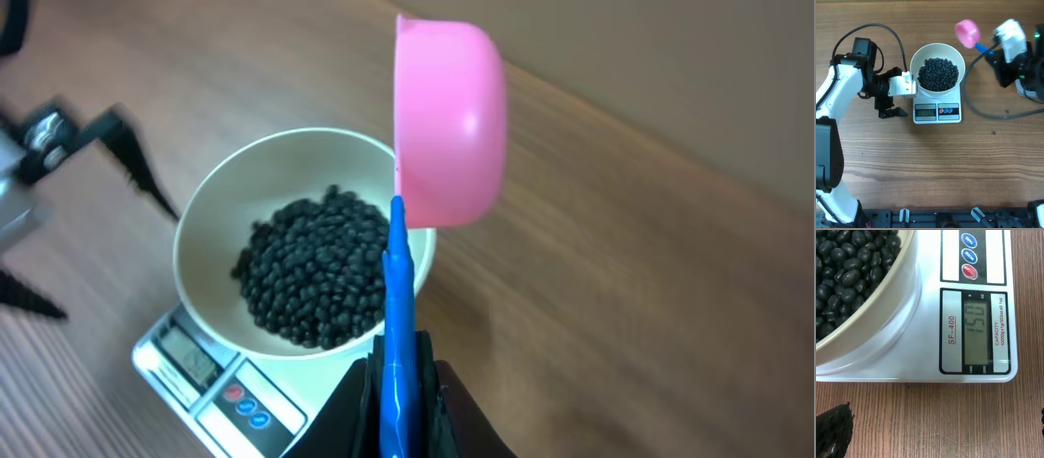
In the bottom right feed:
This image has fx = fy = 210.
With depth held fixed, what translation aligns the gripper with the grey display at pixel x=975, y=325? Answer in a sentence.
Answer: Lining up the fingers on the grey display at pixel x=975, y=325 means moving them 1.8 centimeters right and 1.5 centimeters up.
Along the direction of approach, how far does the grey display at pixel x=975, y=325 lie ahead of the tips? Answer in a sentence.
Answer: Projected onto the approach axis, the distance from the fingertips to the grey display at pixel x=975, y=325 comes to 8.1 centimeters.
